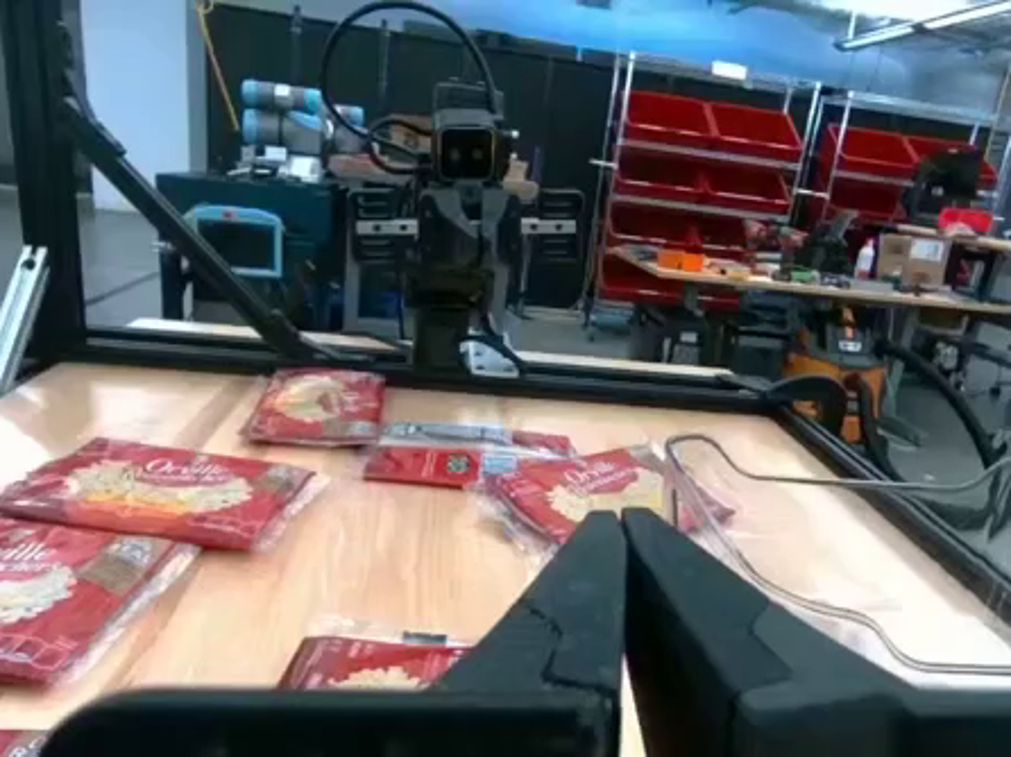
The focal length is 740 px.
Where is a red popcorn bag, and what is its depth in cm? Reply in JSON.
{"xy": [209, 499], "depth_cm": 45.0}
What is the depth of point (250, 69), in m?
3.96
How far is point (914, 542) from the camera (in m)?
0.54
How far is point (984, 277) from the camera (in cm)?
359.9
